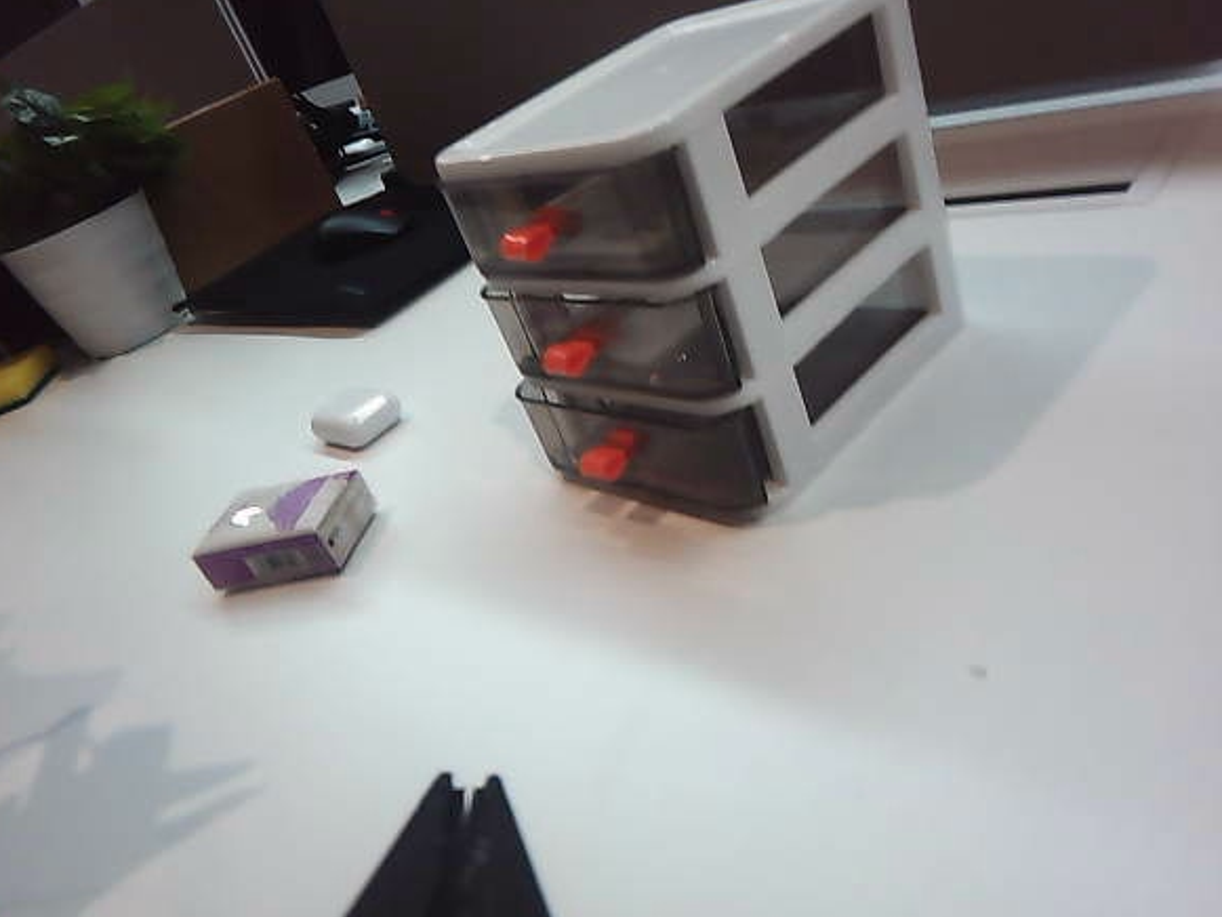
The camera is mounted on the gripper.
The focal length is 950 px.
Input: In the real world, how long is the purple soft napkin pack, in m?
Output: 0.09
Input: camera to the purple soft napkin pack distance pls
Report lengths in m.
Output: 0.46
